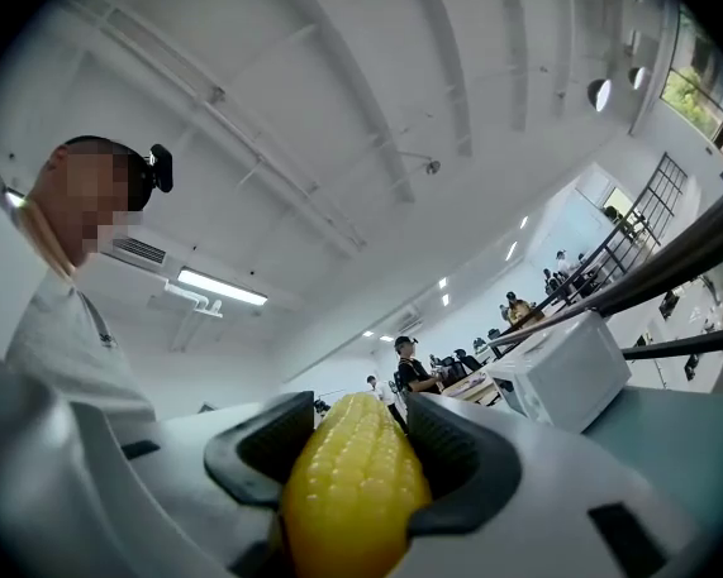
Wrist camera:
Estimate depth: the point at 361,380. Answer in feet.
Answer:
18.1 ft or so.
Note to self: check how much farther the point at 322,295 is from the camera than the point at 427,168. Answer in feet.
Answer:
Around 4.8 ft deeper.
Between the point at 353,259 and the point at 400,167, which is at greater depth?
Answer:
Looks like the point at 353,259.
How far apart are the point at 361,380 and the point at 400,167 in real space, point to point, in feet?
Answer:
18.1 ft
